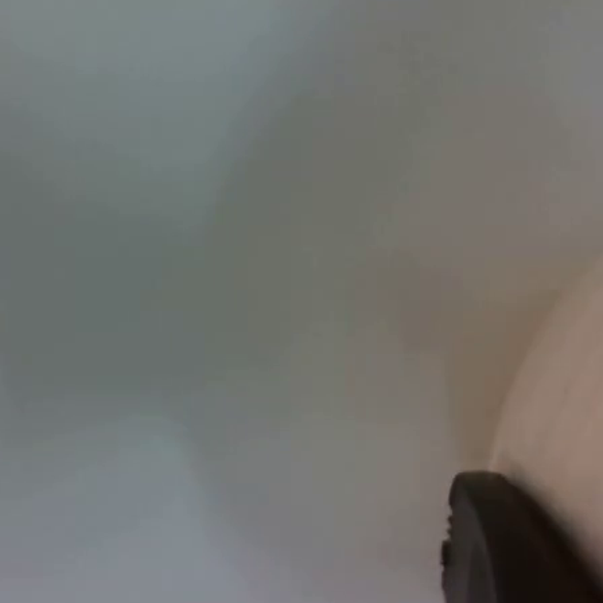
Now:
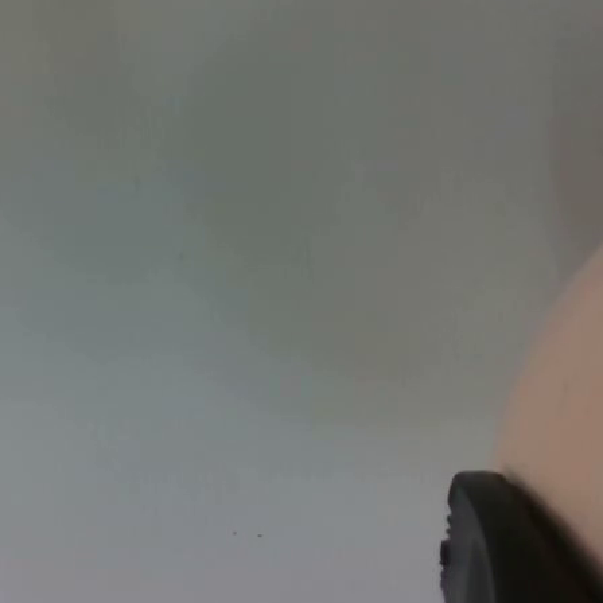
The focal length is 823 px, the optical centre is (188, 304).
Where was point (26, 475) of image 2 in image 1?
out of view
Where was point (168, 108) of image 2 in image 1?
out of view
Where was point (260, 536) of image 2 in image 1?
out of view
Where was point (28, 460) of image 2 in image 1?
out of view
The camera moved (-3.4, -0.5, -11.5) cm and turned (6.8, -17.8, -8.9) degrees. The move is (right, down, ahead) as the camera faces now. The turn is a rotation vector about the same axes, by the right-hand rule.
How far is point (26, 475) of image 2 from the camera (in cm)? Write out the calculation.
Same point in image 1: out of view, so can't triangulate
Depth ≈ 25.3 cm
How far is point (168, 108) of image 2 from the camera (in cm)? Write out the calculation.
Same point in image 1: out of view, so can't triangulate
Depth ≈ 23.3 cm
